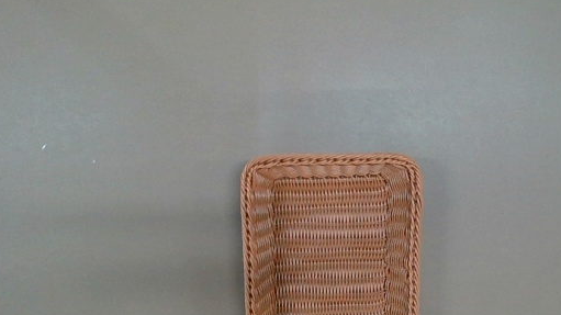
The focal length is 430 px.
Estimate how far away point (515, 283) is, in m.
0.658
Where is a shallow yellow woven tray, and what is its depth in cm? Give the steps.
Location: (332, 221)
Endpoints: (244, 273), (418, 271)
Size in the image = √((418 − 244)² + (273 − 271)²) = 174 px
Real size ≈ 24.1 cm
Distance from the camera = focal length × real size ÷ size in the image = 430 × 24.1 ÷ 174 = 59.6 cm
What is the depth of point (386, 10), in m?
0.595
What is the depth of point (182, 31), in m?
0.596
